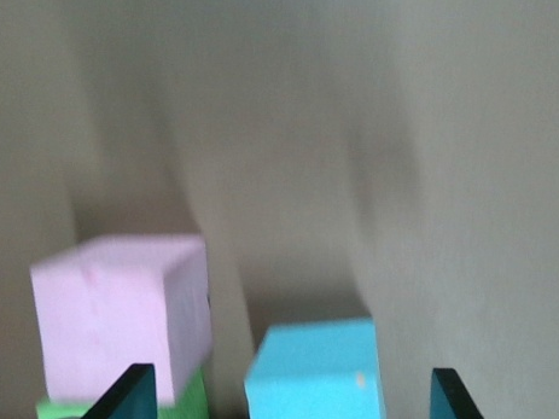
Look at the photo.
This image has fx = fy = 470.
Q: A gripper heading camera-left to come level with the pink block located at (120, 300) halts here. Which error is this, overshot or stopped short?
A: stopped short
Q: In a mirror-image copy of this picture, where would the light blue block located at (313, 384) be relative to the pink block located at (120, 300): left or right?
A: left
